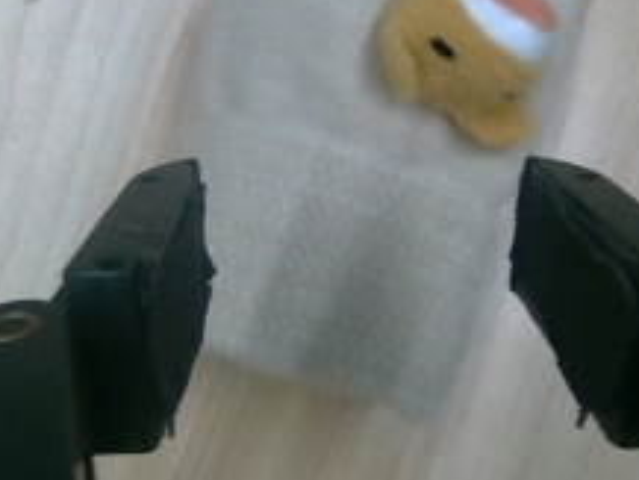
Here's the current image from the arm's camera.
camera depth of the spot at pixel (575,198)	0.094 m
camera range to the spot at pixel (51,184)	0.174 m
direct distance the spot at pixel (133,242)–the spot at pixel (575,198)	0.063 m
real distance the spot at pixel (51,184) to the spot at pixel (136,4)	0.056 m
